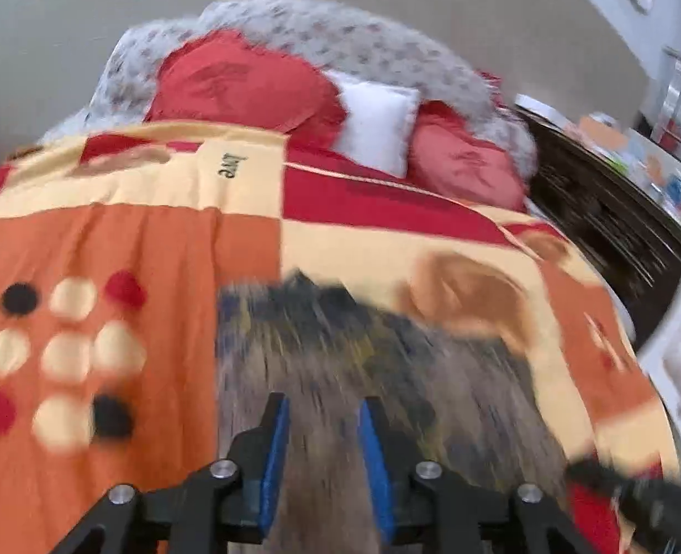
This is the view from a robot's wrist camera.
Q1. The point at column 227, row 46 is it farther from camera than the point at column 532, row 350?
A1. yes

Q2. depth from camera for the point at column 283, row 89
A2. roughly 57.6 cm

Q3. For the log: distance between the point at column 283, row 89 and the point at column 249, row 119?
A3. roughly 9.1 cm

